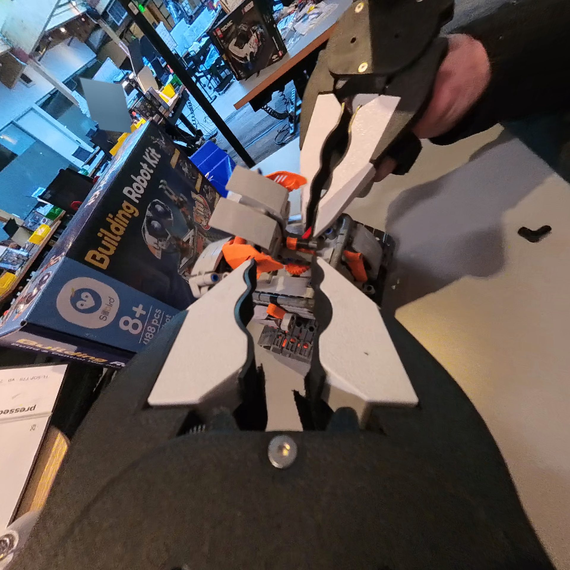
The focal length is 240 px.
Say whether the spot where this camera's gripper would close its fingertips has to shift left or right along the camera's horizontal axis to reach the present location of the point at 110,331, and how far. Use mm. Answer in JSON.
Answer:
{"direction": "left", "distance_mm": 156}

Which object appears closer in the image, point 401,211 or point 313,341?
point 313,341

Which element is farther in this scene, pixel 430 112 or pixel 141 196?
pixel 141 196

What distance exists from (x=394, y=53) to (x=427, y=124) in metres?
0.054

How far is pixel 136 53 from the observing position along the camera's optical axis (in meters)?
2.467

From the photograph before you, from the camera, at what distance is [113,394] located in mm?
64

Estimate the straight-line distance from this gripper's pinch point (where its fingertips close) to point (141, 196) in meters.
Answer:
0.235

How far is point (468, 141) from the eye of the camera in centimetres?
30.3

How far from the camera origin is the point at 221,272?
0.189m

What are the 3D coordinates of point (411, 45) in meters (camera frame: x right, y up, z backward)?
(0.076, 0.144, -0.144)

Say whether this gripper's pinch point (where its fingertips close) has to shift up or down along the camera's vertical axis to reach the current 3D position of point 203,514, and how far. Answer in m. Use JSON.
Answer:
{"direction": "down", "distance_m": 0.055}

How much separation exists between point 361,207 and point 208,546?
0.368 meters

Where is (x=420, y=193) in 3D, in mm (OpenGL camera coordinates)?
(173, 117, -305)

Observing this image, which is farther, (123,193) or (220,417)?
(123,193)

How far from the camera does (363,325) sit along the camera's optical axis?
8.6 centimetres

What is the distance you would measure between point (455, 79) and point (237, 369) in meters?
0.236

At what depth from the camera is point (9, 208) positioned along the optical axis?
15.812ft

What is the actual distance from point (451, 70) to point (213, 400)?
24.6 centimetres

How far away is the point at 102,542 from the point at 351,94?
0.808 ft

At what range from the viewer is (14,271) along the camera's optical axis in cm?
324.9

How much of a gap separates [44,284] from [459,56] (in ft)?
1.141

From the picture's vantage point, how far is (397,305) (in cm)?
25.6

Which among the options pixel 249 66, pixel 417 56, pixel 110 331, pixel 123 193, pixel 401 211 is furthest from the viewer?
pixel 249 66

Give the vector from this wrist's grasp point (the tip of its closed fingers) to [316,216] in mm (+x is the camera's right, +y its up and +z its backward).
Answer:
(24, 37, -32)

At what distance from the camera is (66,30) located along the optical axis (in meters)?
4.938

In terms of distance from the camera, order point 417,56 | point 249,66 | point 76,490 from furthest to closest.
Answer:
point 249,66 > point 417,56 > point 76,490

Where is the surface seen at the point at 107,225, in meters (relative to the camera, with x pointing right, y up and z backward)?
(-0.178, 0.060, -0.240)
